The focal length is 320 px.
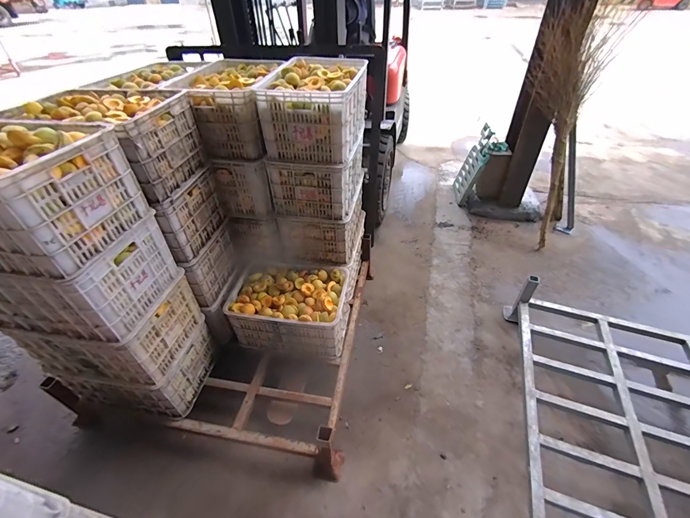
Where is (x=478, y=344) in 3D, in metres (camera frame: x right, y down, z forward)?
(0.676, 0.432, 1.608)

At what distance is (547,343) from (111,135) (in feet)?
6.72

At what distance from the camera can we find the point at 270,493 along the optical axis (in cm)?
118.7

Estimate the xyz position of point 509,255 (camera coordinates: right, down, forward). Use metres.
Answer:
(1.104, -0.020, 2.128)

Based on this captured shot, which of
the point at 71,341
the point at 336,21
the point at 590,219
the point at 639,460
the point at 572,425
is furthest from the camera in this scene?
the point at 590,219

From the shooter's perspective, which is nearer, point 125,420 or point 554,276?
point 125,420

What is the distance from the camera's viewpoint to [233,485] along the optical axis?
1214 mm

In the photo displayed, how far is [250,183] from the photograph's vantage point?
1347mm

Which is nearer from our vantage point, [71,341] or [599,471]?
[71,341]

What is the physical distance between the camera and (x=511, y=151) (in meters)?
2.30

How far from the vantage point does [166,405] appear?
4.054 ft

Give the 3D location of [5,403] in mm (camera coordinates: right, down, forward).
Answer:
(-1624, 692, 1519)

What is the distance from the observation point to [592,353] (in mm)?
1543

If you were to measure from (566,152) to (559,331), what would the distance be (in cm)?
118.9

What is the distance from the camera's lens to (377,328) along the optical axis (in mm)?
1742

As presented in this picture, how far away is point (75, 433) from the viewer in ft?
4.69

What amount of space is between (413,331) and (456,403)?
0.42 metres

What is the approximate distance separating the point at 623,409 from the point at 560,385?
225 mm

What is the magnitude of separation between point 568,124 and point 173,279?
88.71 inches

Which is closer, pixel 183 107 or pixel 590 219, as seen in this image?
pixel 183 107

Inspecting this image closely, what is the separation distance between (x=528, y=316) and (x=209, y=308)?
1531 mm

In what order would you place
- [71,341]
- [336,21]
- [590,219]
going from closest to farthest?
[71,341], [336,21], [590,219]

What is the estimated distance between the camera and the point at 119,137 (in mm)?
899
